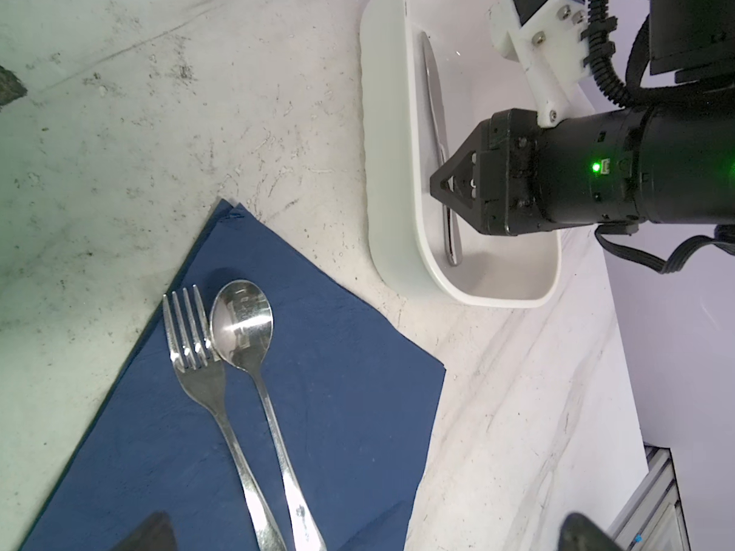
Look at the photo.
* **line length the surface at (541, 456) to the knife at (433, 90):** 33.2 cm
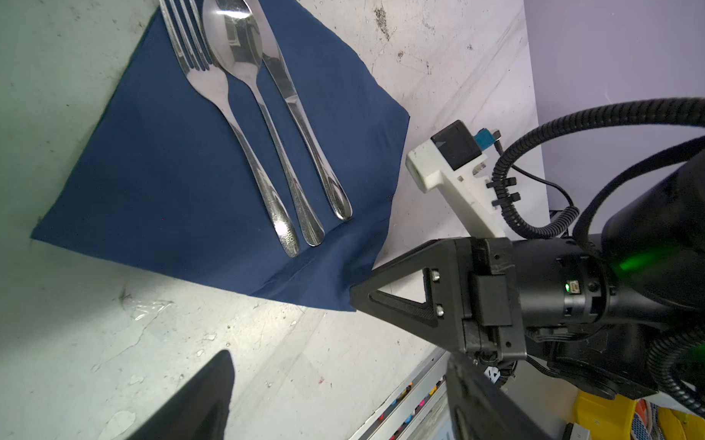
* **line length the spoon at (237, 46) to the knife at (300, 112):** 5.5 cm
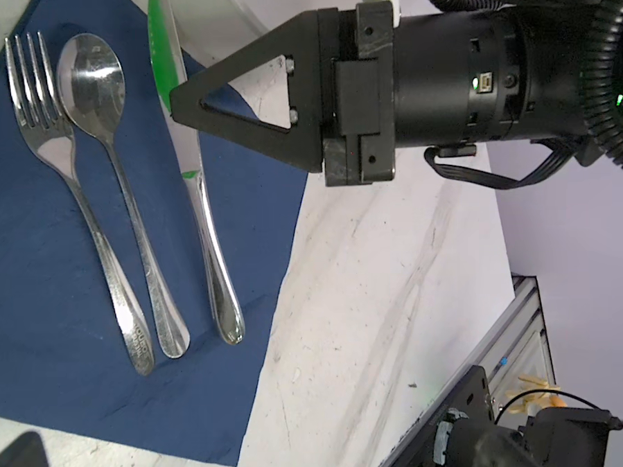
* **line length the navy paper napkin at (3, 281) to the knife at (208, 231):** 11.1 cm
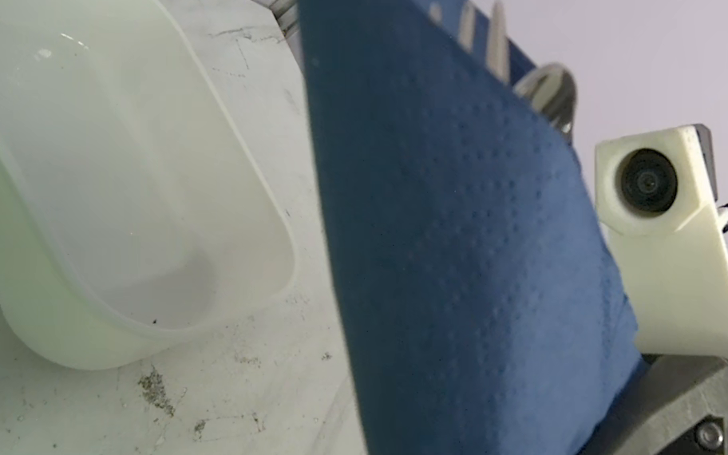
* **line length the paper napkin at (462, 260) to the white tray at (89, 136):** 40.9 cm
